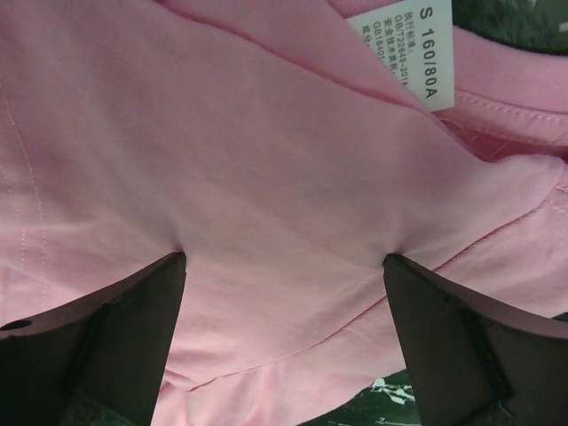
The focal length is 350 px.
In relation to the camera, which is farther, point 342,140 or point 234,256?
point 234,256

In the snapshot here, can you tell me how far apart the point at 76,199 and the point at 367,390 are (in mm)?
212

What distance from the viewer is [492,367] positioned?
0.238 ft

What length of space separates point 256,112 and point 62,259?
4.32 inches

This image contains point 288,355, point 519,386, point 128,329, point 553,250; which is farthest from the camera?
point 288,355

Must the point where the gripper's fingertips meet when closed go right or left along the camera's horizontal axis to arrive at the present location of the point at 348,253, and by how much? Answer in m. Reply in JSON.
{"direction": "right", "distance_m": 0.026}

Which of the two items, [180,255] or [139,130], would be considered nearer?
[139,130]

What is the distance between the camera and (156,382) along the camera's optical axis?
0.118m

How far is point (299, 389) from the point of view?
0.672 ft

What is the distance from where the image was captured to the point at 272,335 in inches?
6.93

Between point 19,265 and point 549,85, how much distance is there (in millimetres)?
204

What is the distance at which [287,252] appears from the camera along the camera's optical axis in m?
0.143

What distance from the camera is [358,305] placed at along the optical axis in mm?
162

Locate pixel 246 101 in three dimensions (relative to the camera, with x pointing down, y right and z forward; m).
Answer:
(-0.035, -0.013, 0.107)

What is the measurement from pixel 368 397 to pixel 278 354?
0.101 meters

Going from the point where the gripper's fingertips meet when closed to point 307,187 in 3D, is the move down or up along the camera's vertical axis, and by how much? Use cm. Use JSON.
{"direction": "up", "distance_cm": 3.0}

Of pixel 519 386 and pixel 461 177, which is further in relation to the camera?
pixel 461 177

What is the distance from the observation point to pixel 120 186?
5.13 inches

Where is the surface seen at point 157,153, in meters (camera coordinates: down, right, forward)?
(-0.022, -0.045, 0.120)

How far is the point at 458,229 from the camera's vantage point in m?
0.127

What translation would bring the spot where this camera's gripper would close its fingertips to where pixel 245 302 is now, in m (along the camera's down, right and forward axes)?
(0.021, -0.018, 0.015)

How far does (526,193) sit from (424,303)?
0.052 metres

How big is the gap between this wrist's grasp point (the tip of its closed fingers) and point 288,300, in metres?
0.022

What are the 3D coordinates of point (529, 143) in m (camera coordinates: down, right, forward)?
(-0.023, 0.077, 0.109)

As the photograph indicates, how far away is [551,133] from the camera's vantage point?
0.106 metres

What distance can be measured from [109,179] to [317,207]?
3.07 inches

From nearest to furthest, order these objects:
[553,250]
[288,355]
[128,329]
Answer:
[128,329]
[553,250]
[288,355]
